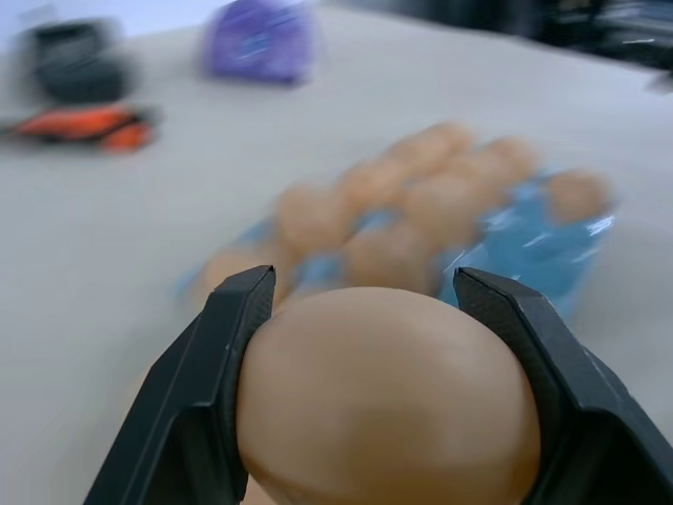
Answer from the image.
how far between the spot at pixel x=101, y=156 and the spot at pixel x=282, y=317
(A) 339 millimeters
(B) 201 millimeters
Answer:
(A)
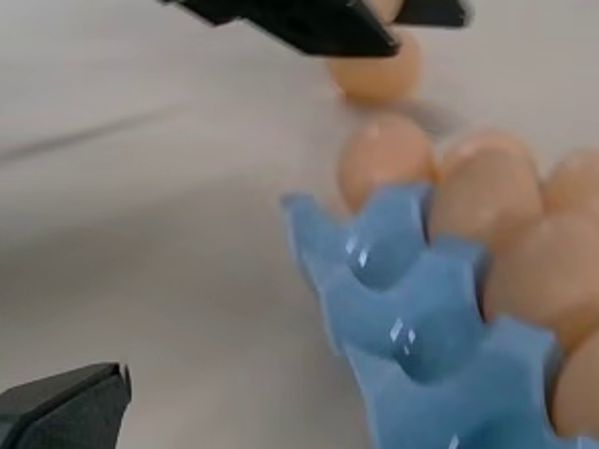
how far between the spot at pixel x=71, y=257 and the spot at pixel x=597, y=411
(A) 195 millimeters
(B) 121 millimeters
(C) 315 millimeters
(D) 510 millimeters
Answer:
(A)
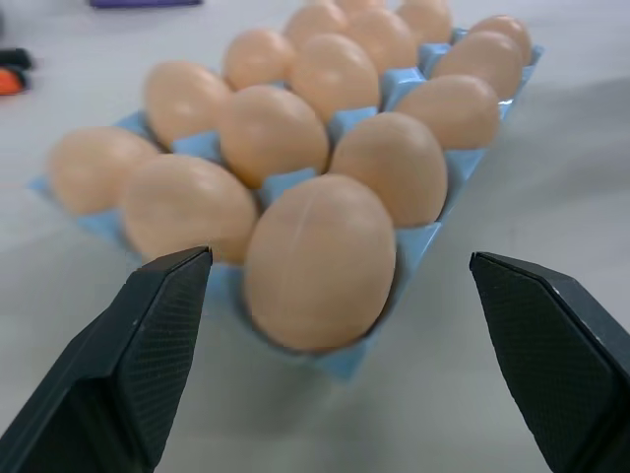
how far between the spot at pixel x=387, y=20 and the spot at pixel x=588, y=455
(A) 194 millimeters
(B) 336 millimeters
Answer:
(A)
